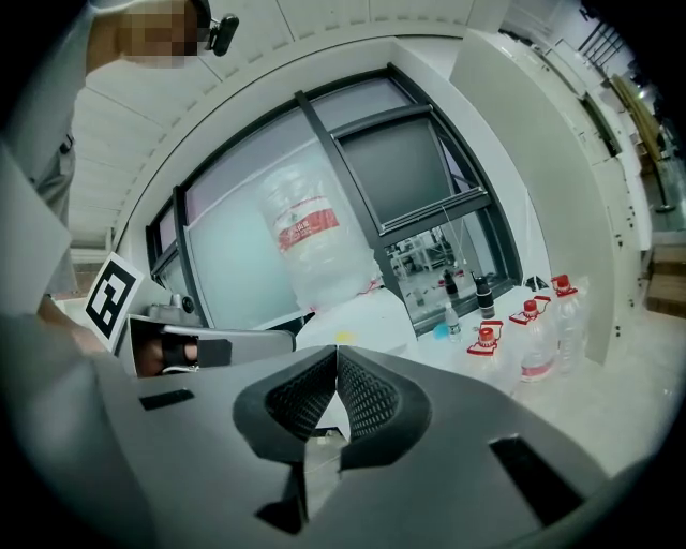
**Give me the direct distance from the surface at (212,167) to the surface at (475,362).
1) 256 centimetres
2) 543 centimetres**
1

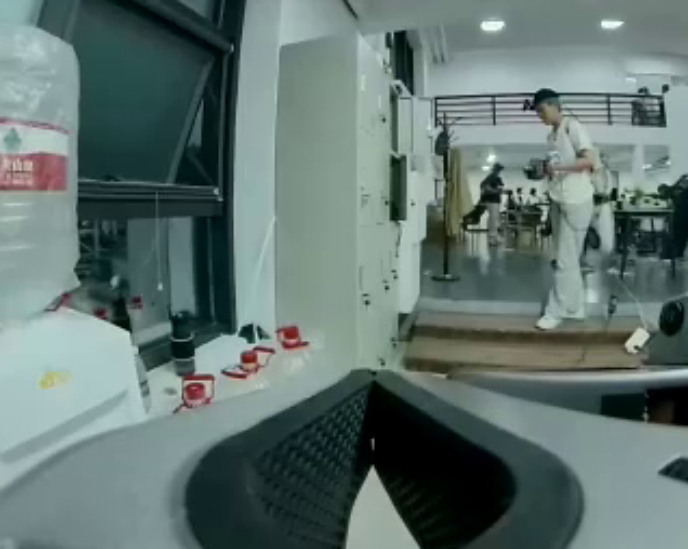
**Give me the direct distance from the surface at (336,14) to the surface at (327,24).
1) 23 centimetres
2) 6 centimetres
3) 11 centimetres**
1

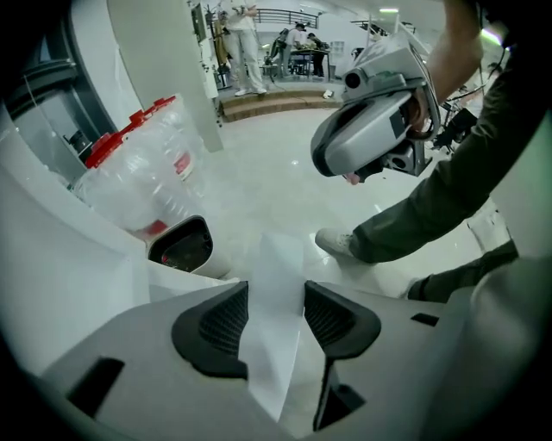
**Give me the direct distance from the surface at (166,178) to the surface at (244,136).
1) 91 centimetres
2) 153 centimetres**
1

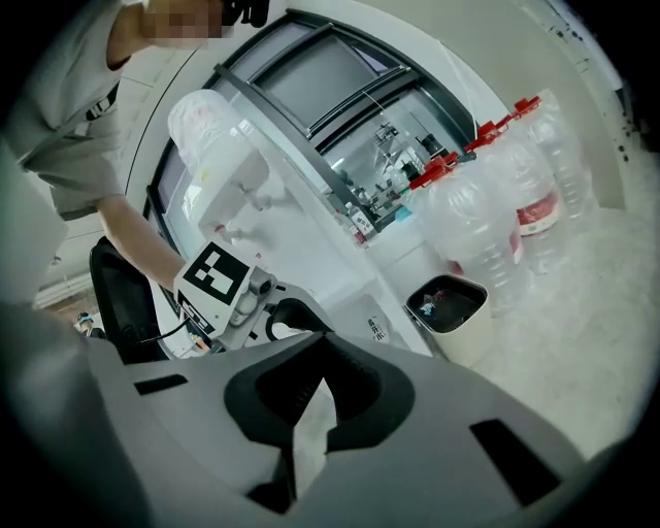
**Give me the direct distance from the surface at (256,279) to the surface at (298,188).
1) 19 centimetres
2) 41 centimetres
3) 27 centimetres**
1

